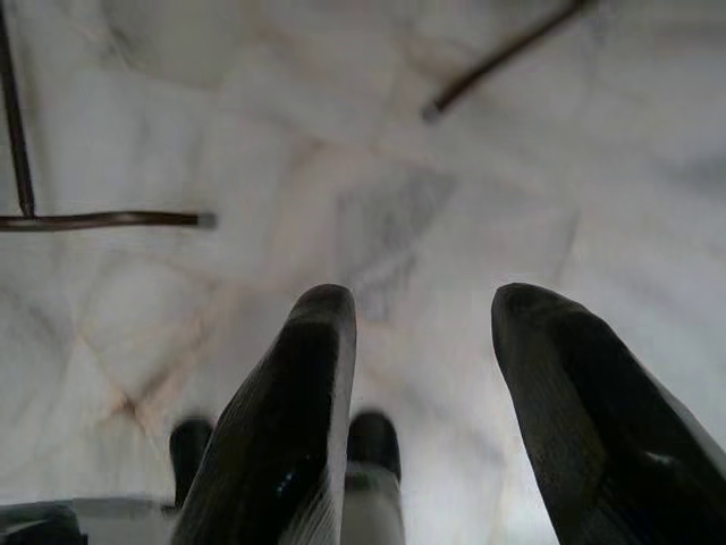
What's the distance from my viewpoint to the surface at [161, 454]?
I'd estimate 67 cm.
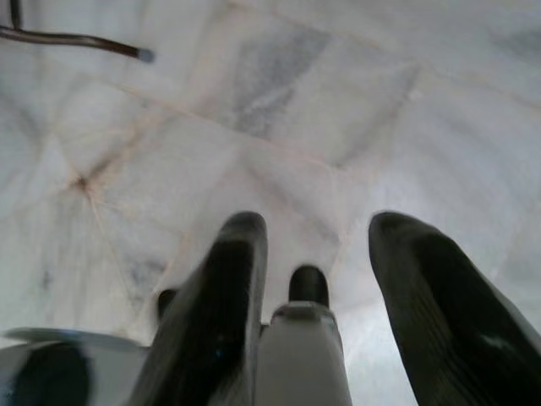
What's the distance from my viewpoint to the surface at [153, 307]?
I'd estimate 67 cm.
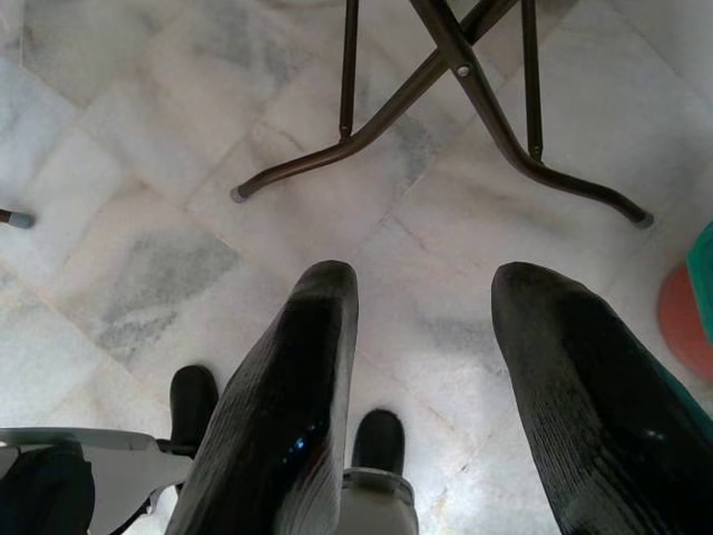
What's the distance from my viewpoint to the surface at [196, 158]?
I'd estimate 76 cm.
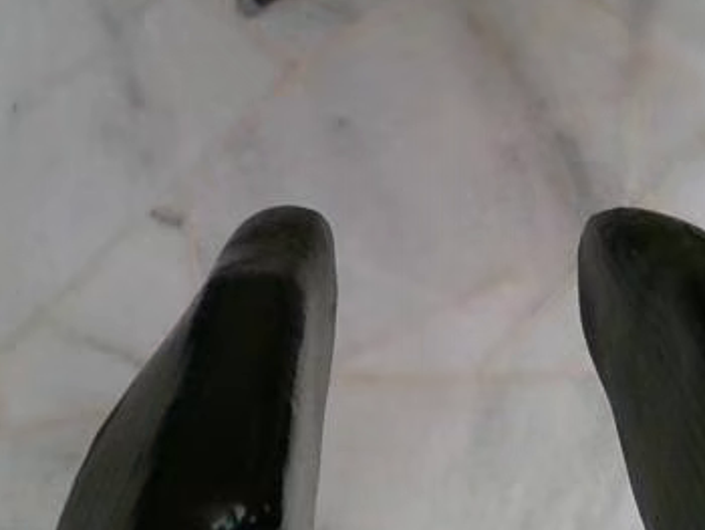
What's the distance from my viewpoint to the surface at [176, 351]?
I'd estimate 7 cm.
